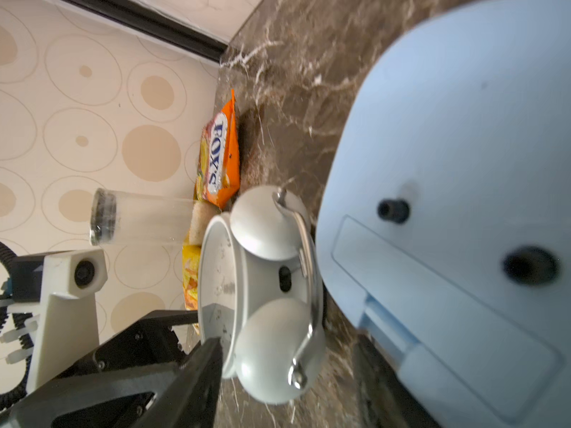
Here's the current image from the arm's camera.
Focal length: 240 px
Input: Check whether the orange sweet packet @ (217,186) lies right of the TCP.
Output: No
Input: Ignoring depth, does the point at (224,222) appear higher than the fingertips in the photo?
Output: Yes.
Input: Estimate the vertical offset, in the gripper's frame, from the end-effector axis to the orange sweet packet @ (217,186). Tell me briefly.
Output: It's 2.0 centimeters down in the gripper's frame.
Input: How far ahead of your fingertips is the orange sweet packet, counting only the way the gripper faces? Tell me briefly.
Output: 22.2 centimeters.
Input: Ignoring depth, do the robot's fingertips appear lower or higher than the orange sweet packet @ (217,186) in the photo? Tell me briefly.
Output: The robot's fingertips are lower in the photo.
